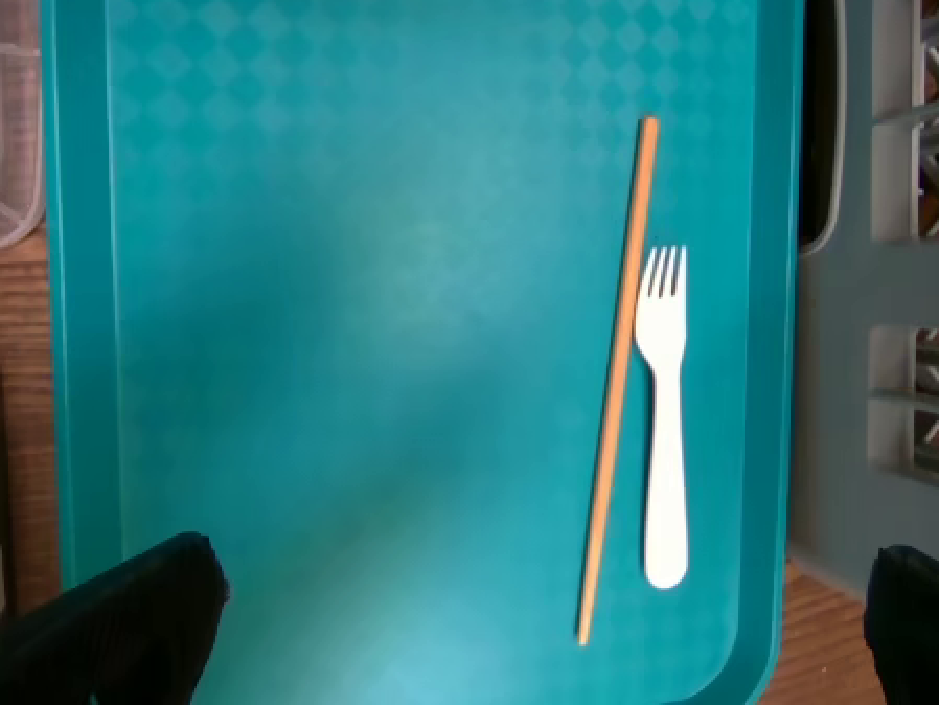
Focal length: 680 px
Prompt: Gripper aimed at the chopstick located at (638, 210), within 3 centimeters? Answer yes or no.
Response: No

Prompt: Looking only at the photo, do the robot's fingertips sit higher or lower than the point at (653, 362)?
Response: Lower

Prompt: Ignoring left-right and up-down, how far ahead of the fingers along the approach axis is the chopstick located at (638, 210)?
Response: 8.9 inches

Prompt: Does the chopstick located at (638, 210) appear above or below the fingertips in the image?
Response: Above

